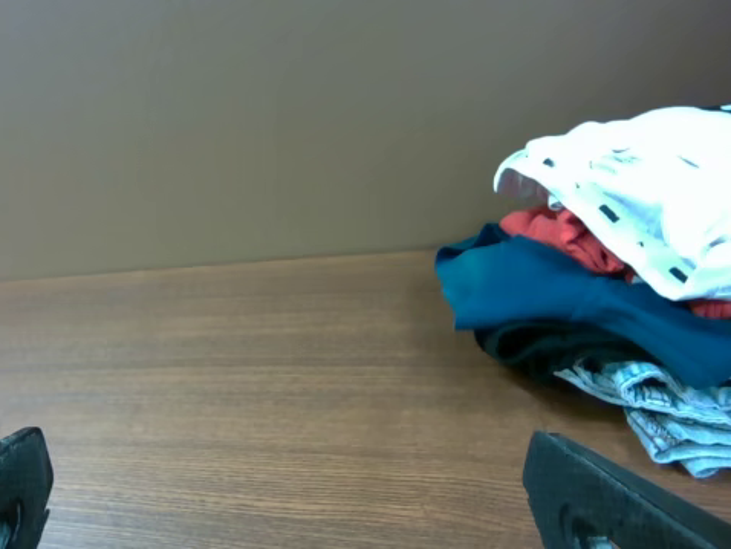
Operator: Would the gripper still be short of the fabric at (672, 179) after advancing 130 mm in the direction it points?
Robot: yes
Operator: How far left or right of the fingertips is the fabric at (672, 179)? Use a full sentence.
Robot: The left/right gap between the gripper fingers and the fabric at (672, 179) measures 224 mm right.
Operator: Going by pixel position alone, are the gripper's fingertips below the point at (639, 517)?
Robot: No.
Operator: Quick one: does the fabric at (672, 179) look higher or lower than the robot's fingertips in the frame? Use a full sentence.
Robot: The fabric at (672, 179) is higher in the frame.
